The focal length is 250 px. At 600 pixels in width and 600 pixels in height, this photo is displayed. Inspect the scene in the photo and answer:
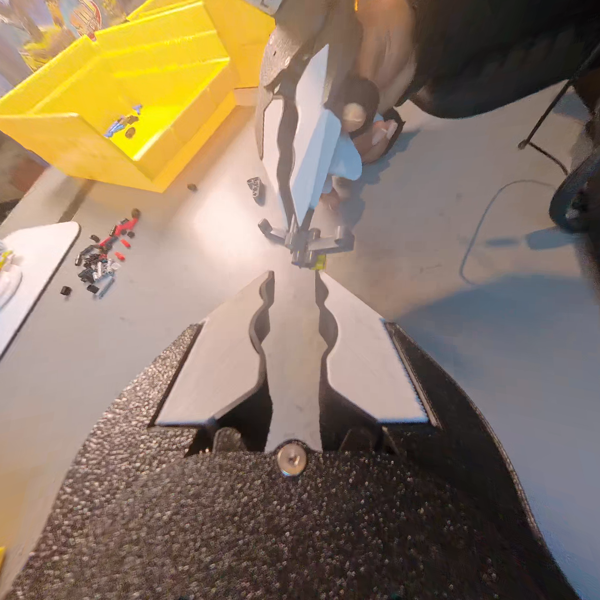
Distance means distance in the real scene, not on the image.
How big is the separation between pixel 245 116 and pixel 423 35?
0.245m

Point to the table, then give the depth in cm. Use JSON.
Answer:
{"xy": [475, 350], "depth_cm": 15.0}

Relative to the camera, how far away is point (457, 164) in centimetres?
21.6

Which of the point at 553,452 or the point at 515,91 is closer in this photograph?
the point at 553,452

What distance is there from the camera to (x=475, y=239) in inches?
7.15

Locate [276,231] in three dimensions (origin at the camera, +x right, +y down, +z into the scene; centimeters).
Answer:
(-2.1, -6.3, 22.9)

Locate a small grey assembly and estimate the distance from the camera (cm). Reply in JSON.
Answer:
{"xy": [305, 242], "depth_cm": 15.5}

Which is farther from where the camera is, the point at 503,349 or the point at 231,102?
the point at 231,102

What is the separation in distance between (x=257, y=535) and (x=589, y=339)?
0.191 meters

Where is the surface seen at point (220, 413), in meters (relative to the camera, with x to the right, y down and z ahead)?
(-0.020, 0.029, 0.064)

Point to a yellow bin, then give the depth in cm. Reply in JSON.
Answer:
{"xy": [97, 107], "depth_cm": 44.0}

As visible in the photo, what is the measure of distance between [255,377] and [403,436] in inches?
1.63

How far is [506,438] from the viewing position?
0.129 m

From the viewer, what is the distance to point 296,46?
16.0 cm

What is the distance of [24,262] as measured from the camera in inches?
13.07

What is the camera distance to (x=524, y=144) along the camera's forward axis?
8.06 inches

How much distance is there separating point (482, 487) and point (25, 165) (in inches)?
107.72

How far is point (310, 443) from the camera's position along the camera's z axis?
0.498 ft

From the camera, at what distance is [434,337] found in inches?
6.28

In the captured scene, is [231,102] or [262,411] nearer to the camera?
[262,411]
